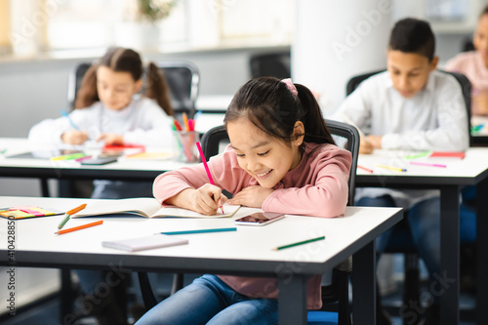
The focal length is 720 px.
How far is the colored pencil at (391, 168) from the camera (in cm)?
230.0
